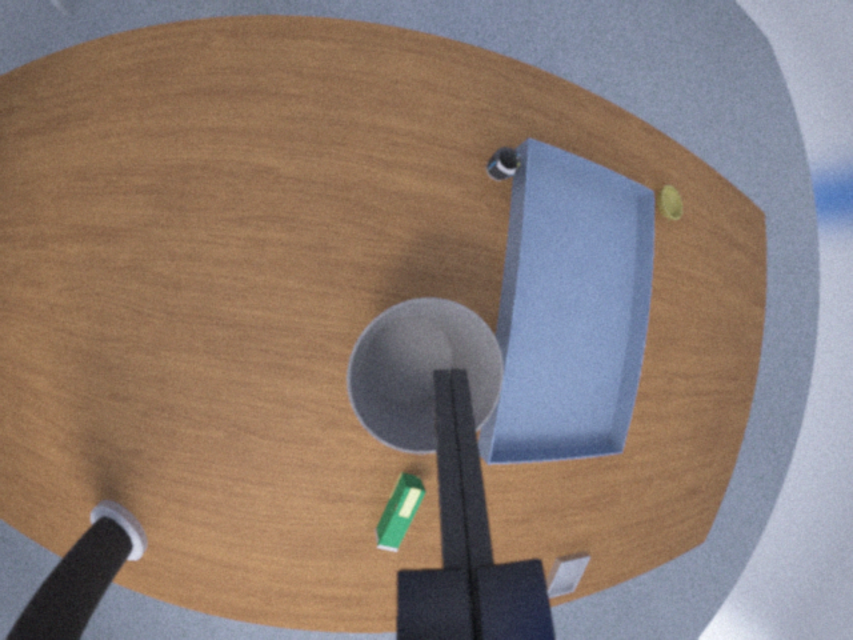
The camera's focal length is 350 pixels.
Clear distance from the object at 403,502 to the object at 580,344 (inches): 3
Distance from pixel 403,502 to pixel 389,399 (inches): 4
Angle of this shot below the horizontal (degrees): 77
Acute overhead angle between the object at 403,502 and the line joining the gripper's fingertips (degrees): 66
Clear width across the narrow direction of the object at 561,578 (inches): 2
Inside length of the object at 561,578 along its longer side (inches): 3
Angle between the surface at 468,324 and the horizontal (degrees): 79
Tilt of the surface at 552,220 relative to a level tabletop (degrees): 0
